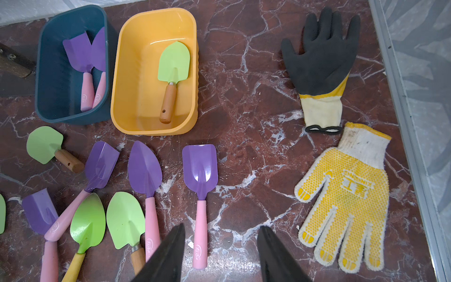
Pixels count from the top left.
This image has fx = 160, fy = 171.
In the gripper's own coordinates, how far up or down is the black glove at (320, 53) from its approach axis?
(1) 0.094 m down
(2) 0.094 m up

(2)

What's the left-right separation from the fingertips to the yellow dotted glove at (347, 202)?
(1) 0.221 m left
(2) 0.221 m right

(2)

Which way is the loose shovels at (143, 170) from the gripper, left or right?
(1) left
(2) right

(1)

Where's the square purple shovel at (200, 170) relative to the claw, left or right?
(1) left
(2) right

(1)

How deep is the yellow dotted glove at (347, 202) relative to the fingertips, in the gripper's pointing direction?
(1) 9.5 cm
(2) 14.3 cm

(2)

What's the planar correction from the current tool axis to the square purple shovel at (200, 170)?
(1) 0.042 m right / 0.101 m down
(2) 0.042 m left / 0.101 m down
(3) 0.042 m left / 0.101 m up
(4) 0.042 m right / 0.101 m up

(2)

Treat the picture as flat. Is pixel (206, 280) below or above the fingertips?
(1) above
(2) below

(2)

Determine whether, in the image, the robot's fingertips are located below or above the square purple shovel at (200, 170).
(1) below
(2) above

(1)

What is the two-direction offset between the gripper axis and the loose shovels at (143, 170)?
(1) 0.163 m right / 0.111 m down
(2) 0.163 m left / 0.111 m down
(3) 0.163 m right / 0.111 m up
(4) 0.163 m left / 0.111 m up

(2)

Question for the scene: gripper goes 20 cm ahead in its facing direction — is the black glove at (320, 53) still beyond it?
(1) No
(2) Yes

(2)

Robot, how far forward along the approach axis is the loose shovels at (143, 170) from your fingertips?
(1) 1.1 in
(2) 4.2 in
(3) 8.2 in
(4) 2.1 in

(3)

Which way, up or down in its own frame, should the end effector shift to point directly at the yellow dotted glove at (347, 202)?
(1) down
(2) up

(1)

